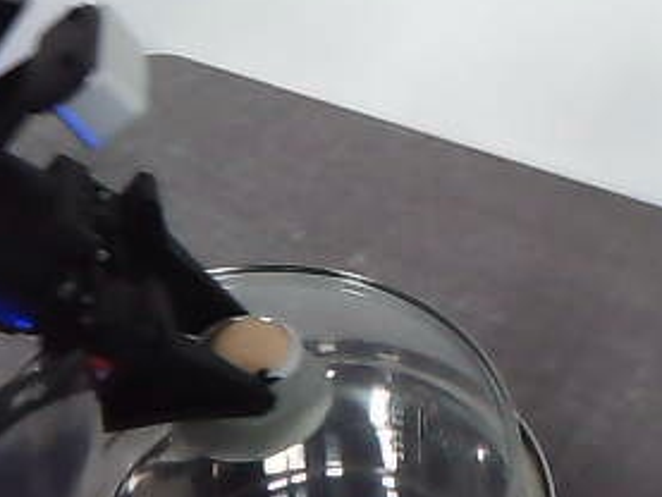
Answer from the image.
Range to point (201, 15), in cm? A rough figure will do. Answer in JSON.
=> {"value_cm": 110}
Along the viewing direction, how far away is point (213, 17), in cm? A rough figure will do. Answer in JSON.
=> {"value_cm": 110}
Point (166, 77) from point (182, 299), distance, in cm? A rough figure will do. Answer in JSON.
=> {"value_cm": 68}
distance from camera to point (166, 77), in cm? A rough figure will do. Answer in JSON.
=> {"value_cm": 113}
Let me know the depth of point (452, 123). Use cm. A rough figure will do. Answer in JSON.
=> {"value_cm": 100}
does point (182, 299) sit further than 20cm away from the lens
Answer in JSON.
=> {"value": true}
